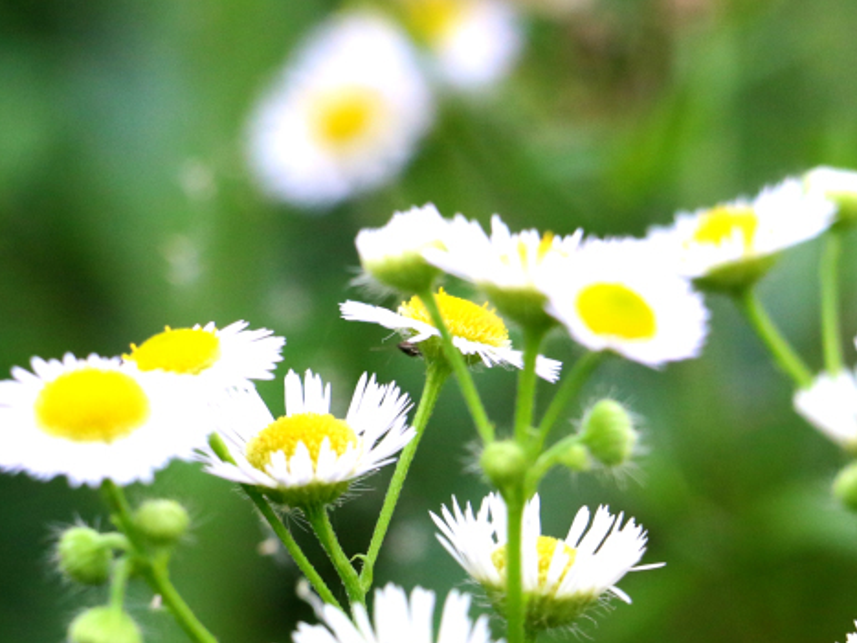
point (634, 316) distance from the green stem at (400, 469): 0.8 in
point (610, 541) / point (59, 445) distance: 1.7 in
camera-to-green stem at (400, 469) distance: 6.7 in
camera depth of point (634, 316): 6.4 in
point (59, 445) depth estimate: 6.2 in
